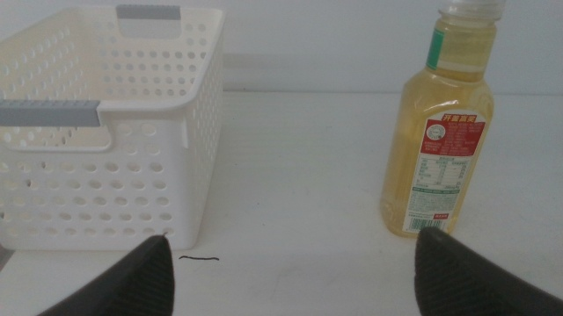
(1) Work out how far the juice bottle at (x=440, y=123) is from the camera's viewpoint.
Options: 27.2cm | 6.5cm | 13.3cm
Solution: 27.2cm
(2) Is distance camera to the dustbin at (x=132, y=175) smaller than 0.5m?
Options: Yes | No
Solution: Yes
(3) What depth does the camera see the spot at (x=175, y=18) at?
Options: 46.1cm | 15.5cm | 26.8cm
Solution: 46.1cm
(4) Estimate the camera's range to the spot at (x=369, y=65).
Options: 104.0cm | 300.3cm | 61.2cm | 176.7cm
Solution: 61.2cm
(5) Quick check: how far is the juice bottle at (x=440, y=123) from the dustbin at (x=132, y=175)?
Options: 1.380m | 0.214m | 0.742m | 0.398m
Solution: 0.214m
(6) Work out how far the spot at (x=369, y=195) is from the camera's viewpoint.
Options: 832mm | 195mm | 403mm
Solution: 403mm
